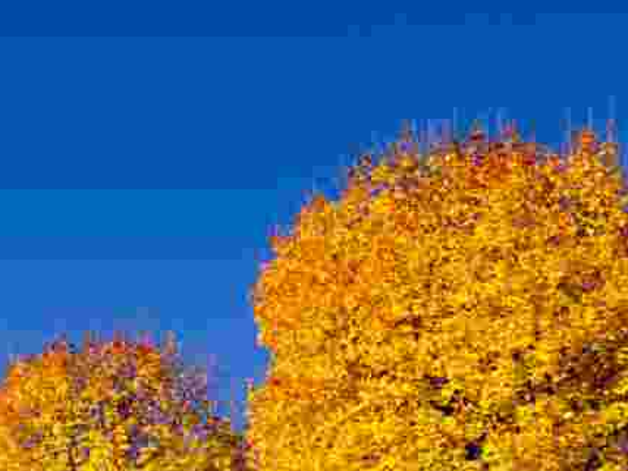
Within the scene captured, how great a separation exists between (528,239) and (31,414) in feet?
62.2

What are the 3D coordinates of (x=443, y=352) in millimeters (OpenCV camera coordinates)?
(3074, 2791, 31881)

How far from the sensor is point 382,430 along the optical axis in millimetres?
31238

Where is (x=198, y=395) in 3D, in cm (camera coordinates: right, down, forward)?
(-385, 536, 4461)

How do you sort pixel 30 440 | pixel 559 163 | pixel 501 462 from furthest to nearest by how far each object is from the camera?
pixel 30 440 → pixel 559 163 → pixel 501 462

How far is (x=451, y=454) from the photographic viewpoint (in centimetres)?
3133

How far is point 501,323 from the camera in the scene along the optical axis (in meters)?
31.5

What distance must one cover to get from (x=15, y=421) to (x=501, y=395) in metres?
19.4

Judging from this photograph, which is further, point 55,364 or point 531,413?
point 55,364

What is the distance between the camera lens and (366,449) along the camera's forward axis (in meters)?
31.9

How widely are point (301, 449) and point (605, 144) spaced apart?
1169 cm

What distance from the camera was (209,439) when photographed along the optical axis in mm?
43441

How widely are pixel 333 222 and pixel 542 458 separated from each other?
1025cm

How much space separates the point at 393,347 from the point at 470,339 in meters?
1.87

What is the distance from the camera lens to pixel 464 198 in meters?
35.2

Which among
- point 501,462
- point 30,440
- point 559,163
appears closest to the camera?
point 501,462

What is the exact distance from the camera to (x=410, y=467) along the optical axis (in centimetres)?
3097

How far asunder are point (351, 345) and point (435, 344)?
250cm

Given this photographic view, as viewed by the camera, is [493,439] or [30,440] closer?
[493,439]

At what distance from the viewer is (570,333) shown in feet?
102

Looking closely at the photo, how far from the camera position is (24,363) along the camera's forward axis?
4578 cm

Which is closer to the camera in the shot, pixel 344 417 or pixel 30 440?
pixel 344 417

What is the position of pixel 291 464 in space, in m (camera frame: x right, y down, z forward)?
(-0.57, 5.78, 33.60)
